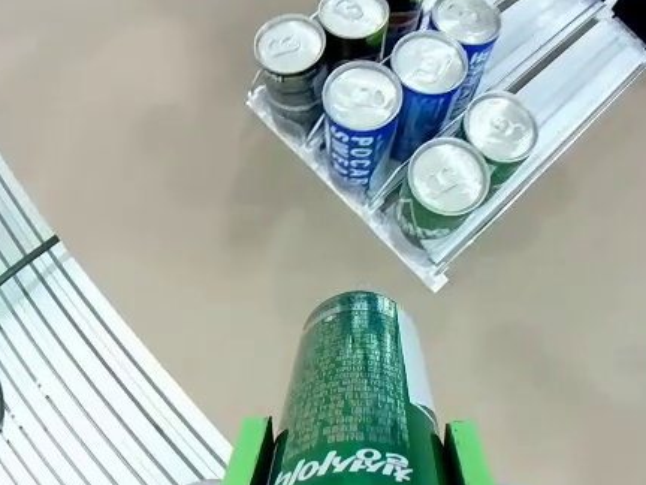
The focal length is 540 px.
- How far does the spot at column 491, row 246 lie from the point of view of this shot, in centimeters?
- approximately 46.3 centimeters
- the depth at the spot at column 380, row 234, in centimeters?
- approximately 46.5 centimeters
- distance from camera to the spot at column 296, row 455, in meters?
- approximately 0.113 meters
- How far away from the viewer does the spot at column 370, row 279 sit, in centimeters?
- approximately 46.1 centimeters
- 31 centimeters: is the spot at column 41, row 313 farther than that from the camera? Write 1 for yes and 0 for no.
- 1
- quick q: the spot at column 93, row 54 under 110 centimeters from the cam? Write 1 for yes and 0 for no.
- 1
